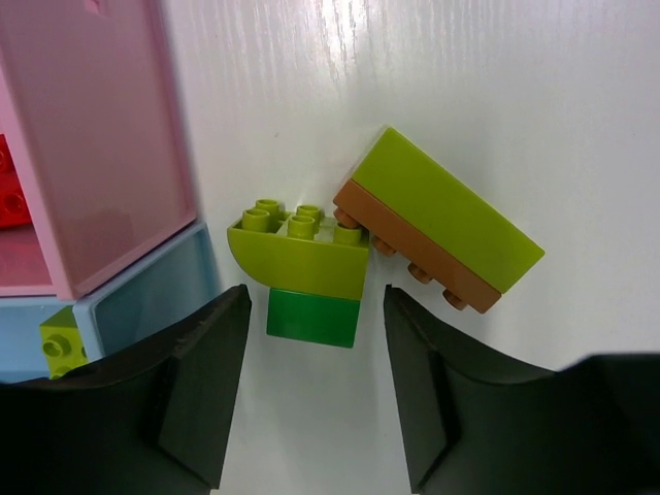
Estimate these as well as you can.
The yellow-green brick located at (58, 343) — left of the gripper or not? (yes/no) yes
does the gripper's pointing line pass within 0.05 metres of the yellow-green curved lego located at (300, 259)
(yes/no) yes
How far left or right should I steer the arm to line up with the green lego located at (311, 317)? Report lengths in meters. left by 0.001 metres
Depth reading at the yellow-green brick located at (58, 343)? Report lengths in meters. 0.138 metres
